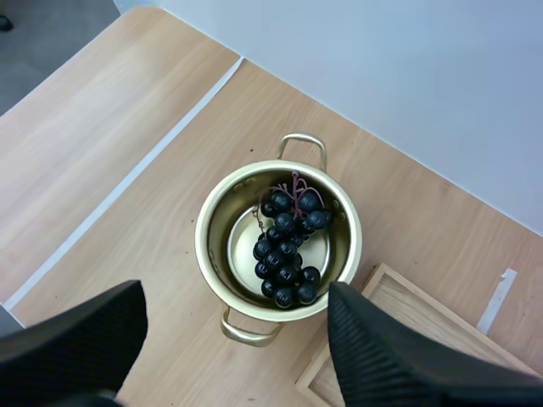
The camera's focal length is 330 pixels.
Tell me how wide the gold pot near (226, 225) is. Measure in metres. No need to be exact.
roughly 0.16 metres
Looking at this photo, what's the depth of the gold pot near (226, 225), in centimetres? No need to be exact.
roughly 38 centimetres
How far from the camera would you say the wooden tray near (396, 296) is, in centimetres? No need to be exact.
roughly 37 centimetres
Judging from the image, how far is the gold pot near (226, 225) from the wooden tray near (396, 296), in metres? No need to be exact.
roughly 0.21 metres
